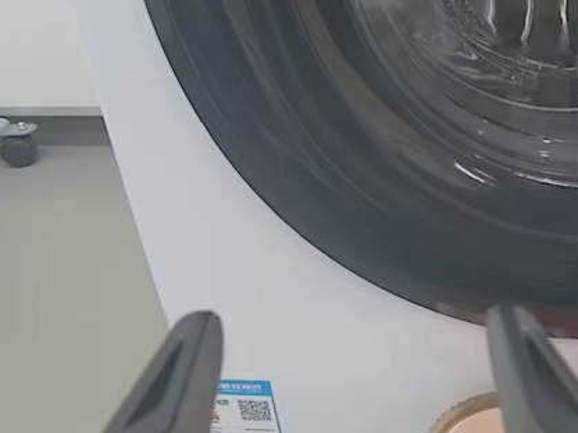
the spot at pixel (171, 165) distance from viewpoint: 41.7 cm
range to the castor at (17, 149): 111.7 cm
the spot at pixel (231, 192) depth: 41.9 cm
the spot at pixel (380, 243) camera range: 38.3 cm
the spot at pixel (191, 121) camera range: 39.5 cm
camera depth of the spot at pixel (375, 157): 36.7 cm
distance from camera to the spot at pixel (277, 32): 34.3 cm
